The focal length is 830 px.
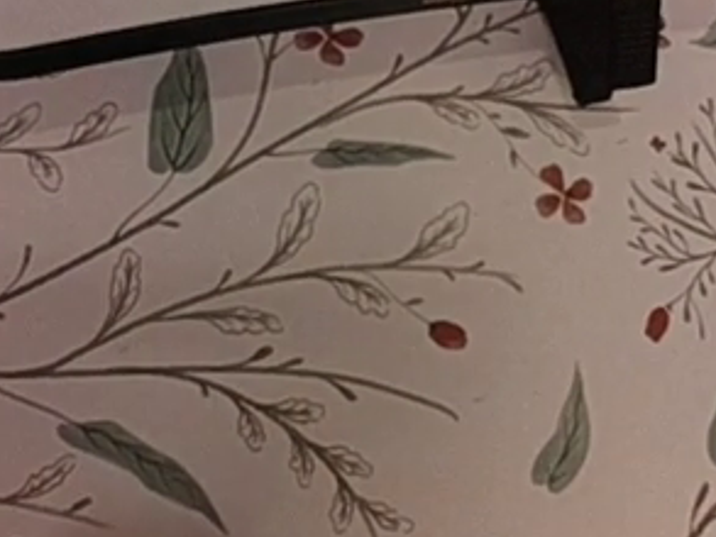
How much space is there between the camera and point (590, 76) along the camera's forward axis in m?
0.175

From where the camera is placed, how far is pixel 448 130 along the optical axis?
0.580 ft

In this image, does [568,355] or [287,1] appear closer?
[287,1]

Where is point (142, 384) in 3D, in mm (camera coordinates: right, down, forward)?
(-40, 22, 152)

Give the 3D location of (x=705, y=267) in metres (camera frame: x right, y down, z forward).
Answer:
(0.081, 0.001, 0.183)

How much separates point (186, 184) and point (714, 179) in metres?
0.124

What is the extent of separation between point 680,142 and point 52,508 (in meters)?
0.160

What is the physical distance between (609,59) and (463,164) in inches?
1.52

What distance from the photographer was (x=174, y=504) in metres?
0.148

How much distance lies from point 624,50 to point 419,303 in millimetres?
69

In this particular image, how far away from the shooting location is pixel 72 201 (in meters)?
0.156

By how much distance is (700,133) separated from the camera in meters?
0.191

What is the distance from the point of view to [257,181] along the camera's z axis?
0.165 meters

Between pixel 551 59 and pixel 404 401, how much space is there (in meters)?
0.087

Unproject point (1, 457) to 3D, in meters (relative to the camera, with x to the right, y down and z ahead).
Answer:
(-0.066, 0.036, 0.143)

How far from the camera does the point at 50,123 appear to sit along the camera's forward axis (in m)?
0.159

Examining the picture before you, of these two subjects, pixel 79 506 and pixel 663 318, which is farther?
pixel 663 318

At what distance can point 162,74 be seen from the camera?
0.166 meters

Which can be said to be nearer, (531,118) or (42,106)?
(42,106)

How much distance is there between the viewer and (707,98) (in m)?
0.195

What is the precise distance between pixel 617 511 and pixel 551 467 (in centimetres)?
1.8
